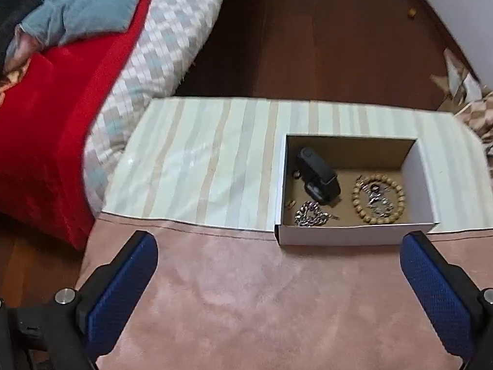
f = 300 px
### If you measured from the camera, would the striped cloth at [201, 166] or the bed at [80, 49] be closer?
striped cloth

### depth of the open cardboard box at [356, 234]
Give it in cm. Digits only.
30.9

### Work out how far the black watch at [317, 178] is from the camera's viewpoint. Give it in cm. Digits only.
35.8

